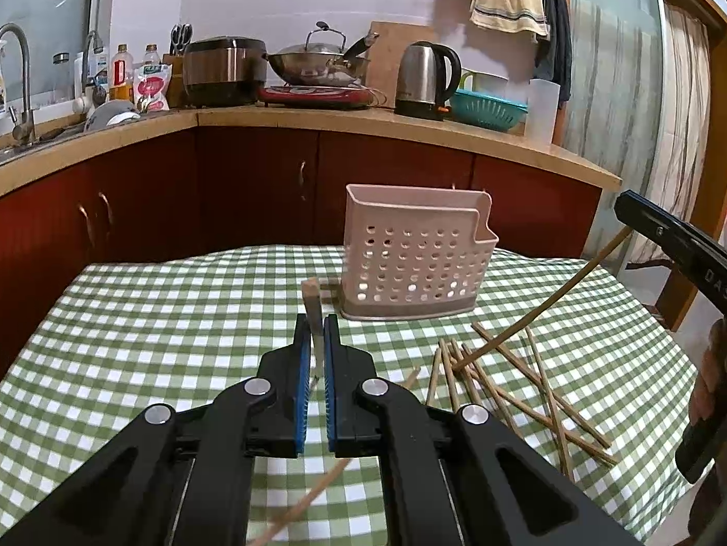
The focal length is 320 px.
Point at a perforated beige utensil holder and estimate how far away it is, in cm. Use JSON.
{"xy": [419, 246], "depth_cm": 32.3}
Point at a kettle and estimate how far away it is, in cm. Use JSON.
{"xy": [422, 94], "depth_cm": 77.8}
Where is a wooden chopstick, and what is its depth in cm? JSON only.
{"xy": [543, 373], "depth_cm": 26.9}
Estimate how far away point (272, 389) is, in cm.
7.3
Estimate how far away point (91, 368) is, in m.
0.259
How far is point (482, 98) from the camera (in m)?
0.780
